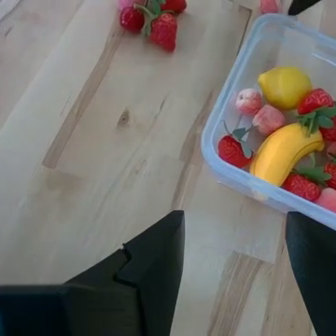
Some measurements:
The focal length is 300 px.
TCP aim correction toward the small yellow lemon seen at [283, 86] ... right by 6.1 centimeters; up by 3.3 centimeters
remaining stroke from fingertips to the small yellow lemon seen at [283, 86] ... 20.4 centimeters
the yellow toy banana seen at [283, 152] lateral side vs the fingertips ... right
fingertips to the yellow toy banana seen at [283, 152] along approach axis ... 16.1 centimeters
